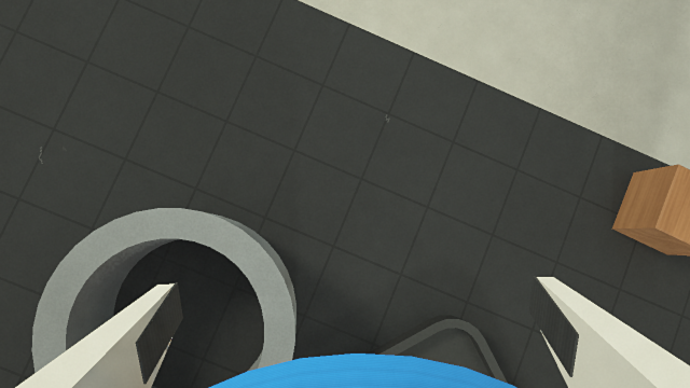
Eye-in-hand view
Query: which one closer to camera, the surface at (581,53) or the cube at (658,209)? Format: JSON
Result: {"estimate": "cube at (658,209)"}
Query: How much distance separates the camera from the surface at (54,138)? Report lengths in mm. Format: JSON
Result: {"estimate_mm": 239}
Query: Please determine whether the surface at (355,225) is closer to the camera than the surface at (596,66). Format: JSON
Result: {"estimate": true}
Query: Depth reading at the surface at (643,138)? Report lengths in mm. Format: JSON
Result: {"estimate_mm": 1035}
Query: distance from the cube at (658,209) to the surface at (552,8)? Report lengths in mm. Format: JSON
Result: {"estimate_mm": 953}
Query: What's the length of the vector from the surface at (472,340) to the surface at (596,66)? Report lengths in mm. Format: JSON
Result: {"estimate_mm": 990}
